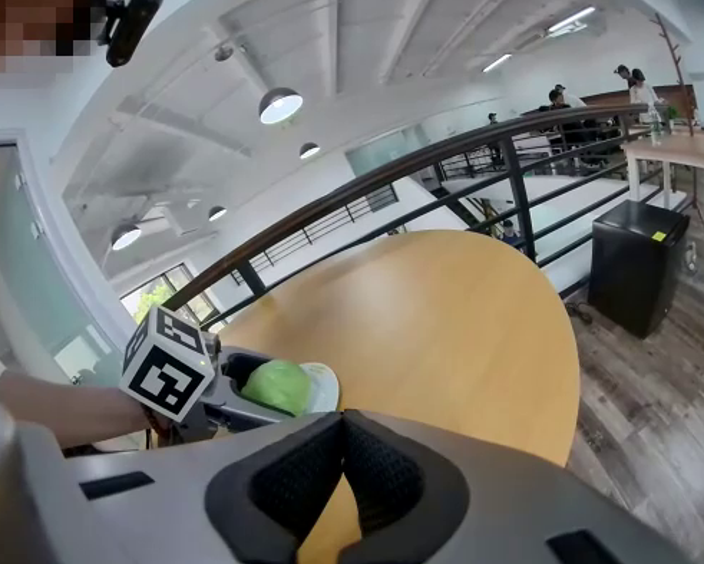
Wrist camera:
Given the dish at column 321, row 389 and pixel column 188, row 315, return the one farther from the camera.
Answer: pixel column 188, row 315
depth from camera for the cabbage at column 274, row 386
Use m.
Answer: 0.229 m
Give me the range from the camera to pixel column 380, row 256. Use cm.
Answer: 62.7 cm
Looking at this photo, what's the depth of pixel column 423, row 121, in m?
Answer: 6.193 m
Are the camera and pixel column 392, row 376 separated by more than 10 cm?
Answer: yep
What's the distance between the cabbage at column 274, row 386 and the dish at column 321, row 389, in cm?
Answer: 6.4 cm
